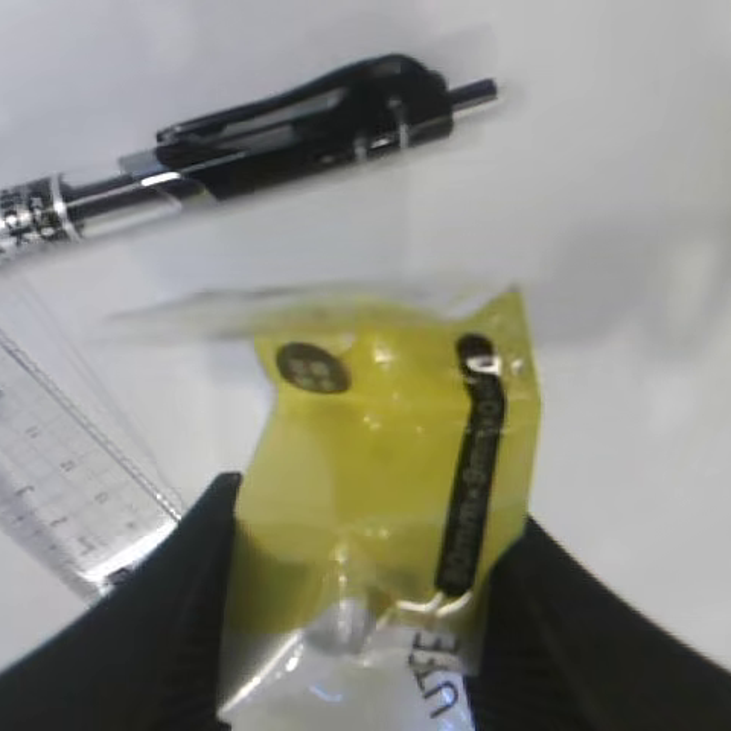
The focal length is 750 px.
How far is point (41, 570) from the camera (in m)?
0.160
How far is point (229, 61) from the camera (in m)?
0.126
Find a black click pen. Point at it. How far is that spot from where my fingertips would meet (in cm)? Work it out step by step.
Where the fingertips would meet: at (347, 494), depth ≈ 12.1 cm
Black click pen: at (376, 107), depth ≈ 12.3 cm
Forward = object depth - fingertip depth = 12.3 - 12.1 = 0.2 cm
Right of the fingertips ≈ 0.5 cm
Down from the fingertips ≈ -6.3 cm
Straight-line distance = √(forward² + right² + down²) = √(0.2² + 0.5² + (-6.3)²) = 6.3 cm
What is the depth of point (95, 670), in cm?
6.8
